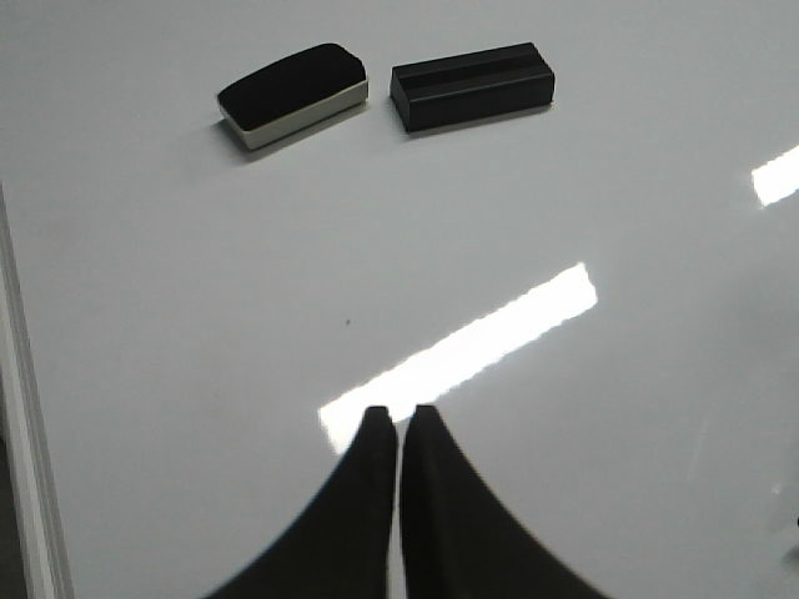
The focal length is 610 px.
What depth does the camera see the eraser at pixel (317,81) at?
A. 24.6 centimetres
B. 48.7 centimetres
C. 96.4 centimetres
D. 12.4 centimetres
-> B
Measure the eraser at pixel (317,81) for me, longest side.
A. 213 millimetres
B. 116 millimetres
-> B
